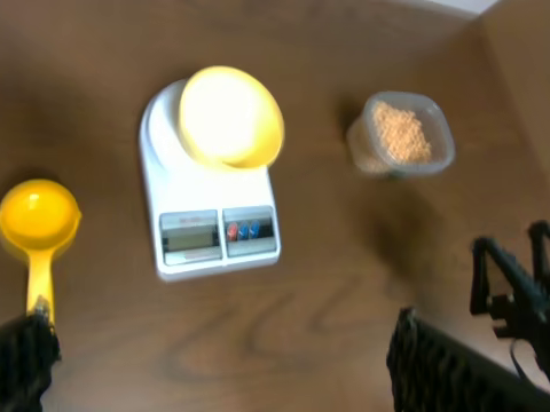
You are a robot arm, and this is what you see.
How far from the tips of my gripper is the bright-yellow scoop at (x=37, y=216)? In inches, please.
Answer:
About 12.2 inches.
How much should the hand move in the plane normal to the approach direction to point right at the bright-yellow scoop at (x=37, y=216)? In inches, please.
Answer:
Left by 7.0 inches / down by 3.6 inches.
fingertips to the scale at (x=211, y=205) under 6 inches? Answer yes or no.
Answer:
No.
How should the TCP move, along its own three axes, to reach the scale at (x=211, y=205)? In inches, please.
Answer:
Left by 0.6 inches / down by 4.3 inches / forward by 11.9 inches.
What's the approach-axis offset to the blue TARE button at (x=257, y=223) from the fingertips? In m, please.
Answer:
About 0.313 metres.
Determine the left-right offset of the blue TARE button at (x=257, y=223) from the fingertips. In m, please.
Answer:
Right by 0.037 metres.
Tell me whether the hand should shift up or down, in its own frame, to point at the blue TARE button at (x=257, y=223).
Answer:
Down.
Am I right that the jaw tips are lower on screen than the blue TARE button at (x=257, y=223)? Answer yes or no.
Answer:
Yes.
